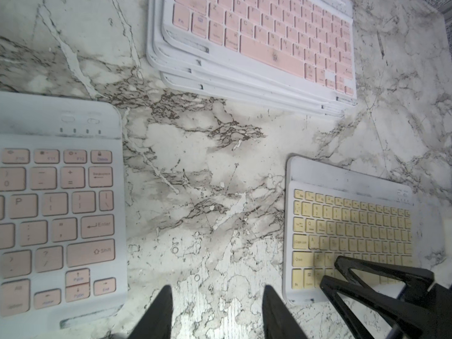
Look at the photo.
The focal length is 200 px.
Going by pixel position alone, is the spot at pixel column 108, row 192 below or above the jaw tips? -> above
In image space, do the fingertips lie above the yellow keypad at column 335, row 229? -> no
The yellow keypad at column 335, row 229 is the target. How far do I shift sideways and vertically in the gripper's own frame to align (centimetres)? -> right: 14.6, then down: 7.4
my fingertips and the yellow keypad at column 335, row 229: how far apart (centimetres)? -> 20.9
